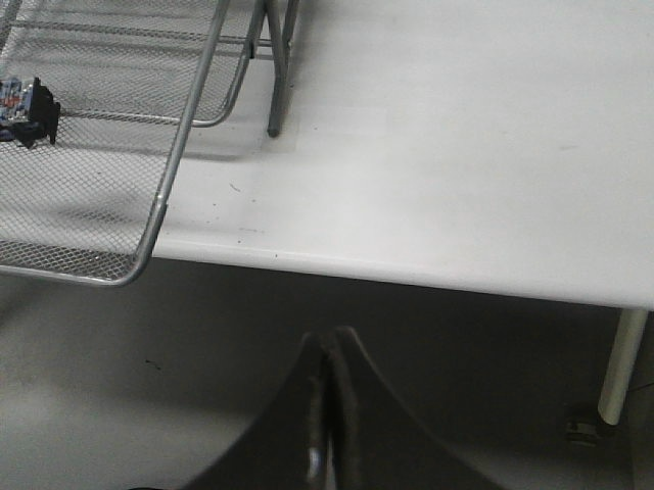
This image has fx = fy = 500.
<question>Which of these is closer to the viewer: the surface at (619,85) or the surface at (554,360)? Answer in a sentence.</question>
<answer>Between the surface at (619,85) and the surface at (554,360), the one more in the foreground is the surface at (619,85).</answer>
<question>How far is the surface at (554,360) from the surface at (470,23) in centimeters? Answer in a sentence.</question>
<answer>The Euclidean distance from the surface at (554,360) to the surface at (470,23) measures 78.7 centimeters.</answer>
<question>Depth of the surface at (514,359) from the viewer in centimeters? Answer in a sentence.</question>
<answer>The camera is separated from the surface at (514,359) by 103.8 centimeters.</answer>
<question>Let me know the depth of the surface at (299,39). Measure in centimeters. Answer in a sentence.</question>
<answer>The camera is separated from the surface at (299,39) by 48.1 centimeters.</answer>
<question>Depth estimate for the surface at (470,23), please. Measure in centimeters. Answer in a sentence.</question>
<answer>The range from the camera to the surface at (470,23) is 47.7 centimeters.</answer>
